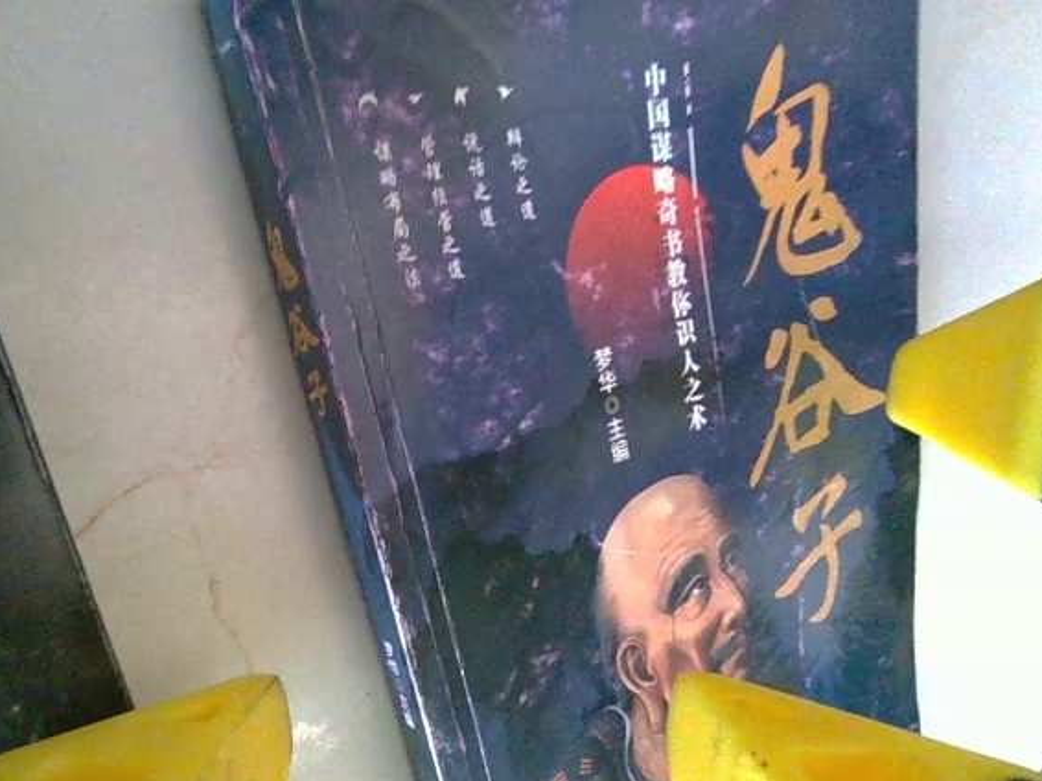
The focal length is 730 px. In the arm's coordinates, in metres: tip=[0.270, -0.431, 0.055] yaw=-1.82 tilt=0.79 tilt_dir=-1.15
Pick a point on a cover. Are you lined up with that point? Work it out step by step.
Cover: at (590, 244)
Spot straight below the gripper: (384, 667)
Error right in the picture ≈ 0.034 m
Error up in the picture ≈ 0.069 m
Picture right, in the arm's axes = (cos(yaw), sin(yaw)) = (cos(-1.82), sin(-1.82)) = (-0.247, -0.969)
Picture up, in the arm's axes = (-sin(yaw), cos(yaw)) = (0.969, -0.247)
Move = error right * picture right + error up * picture up = 0.034 * (-0.247, -0.969) + 0.069 * (0.969, -0.247) = (0.058, -0.050) m
Goal = tip + move = (0.270, -0.431) + (0.058, -0.050) = (0.328, -0.481) m
Length of the move = sqrt(0.058^2 + (-0.050)^2) = 0.077 m
Lined up (within 0.02 m)? 0.077 >= 0.02, so no
